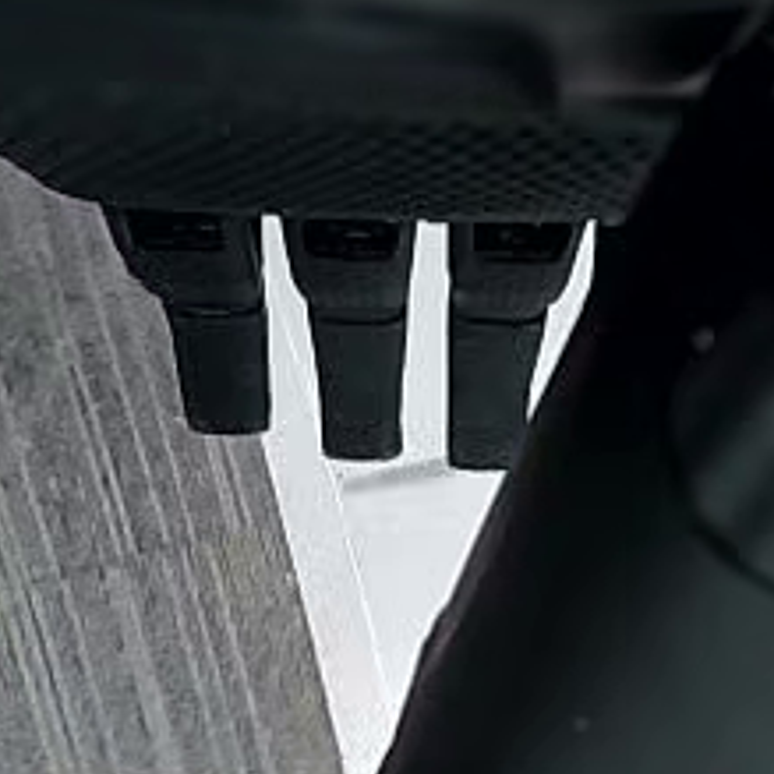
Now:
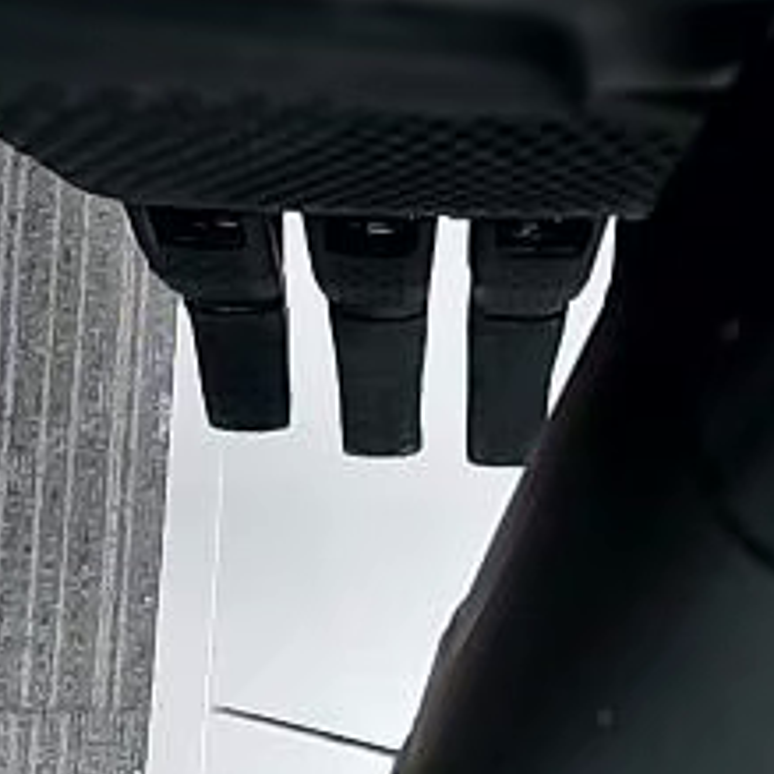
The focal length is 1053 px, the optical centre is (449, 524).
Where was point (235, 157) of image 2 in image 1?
on the gripper
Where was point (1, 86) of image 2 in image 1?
on the gripper
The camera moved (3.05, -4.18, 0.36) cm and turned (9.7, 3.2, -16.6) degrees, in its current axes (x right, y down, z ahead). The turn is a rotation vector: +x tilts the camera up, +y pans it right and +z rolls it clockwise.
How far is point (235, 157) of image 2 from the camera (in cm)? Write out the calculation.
Match in image 1: it moves with the camera, so can't triangulate
Depth by eye ≈ 8.1 cm
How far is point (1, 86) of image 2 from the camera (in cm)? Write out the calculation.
Match in image 1: it moves with the camera, so can't triangulate
Depth by eye ≈ 6.4 cm
